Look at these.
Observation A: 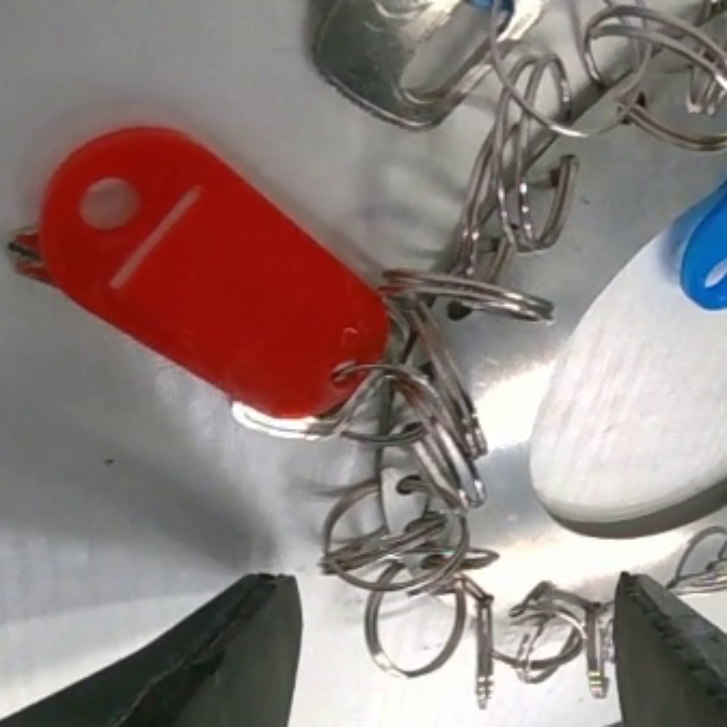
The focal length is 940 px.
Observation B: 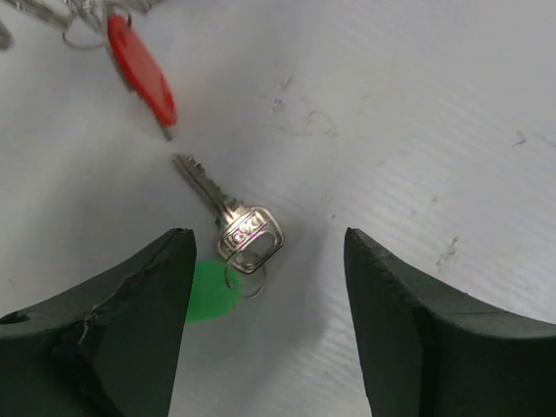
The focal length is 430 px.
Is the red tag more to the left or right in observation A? left
